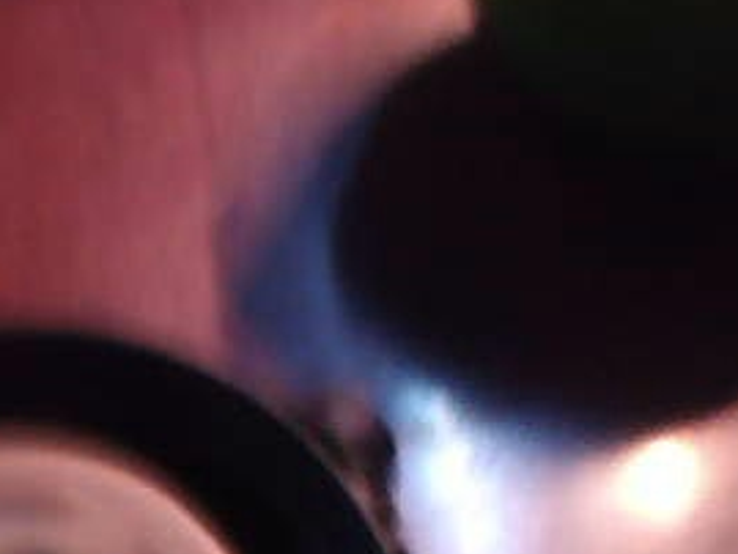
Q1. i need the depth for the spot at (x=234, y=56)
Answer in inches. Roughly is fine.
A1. 8 inches

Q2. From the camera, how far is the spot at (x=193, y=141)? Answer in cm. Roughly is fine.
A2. 19 centimeters

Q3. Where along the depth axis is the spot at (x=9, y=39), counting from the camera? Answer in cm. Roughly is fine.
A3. 20 centimeters

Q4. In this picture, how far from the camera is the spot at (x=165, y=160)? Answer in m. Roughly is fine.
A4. 0.18 meters

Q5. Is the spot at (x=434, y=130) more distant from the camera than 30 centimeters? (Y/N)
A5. N

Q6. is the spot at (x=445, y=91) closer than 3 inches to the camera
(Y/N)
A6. N

